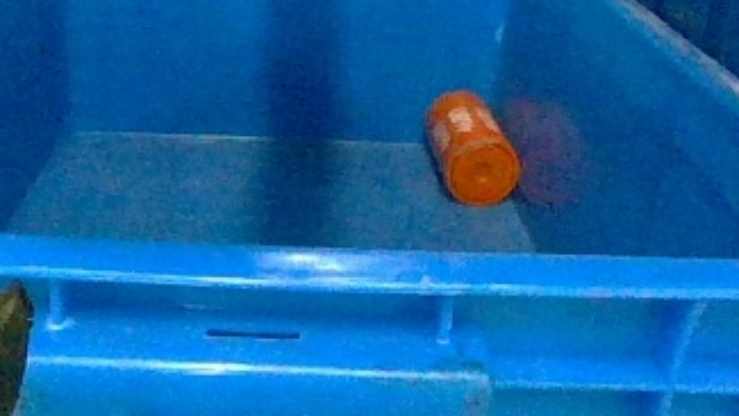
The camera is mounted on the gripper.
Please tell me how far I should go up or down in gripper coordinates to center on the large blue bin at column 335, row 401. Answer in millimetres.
78 millimetres down.
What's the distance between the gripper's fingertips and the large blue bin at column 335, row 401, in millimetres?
97 millimetres.
